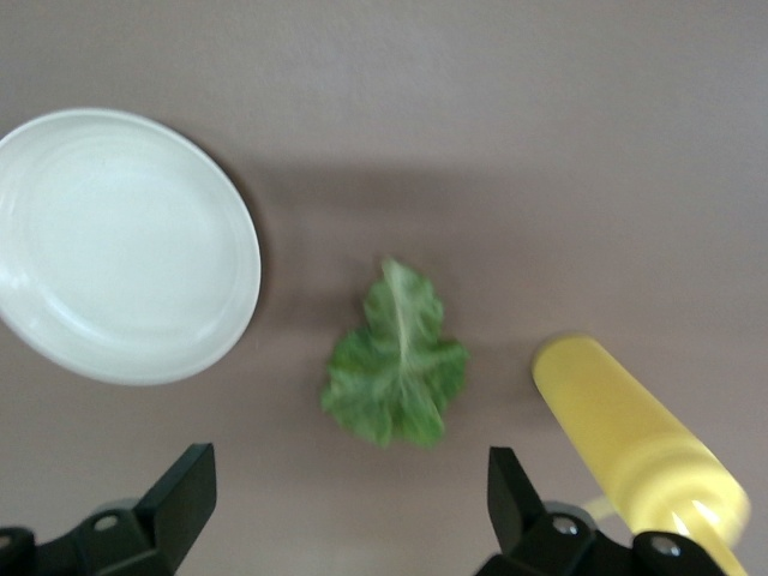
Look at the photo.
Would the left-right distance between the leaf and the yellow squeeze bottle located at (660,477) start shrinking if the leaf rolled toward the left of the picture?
no
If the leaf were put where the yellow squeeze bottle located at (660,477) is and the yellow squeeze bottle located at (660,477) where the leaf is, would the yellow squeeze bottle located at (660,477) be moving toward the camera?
no
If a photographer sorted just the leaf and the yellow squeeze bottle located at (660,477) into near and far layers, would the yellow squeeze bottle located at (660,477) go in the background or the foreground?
the foreground
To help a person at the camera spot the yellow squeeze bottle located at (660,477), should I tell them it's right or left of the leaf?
right
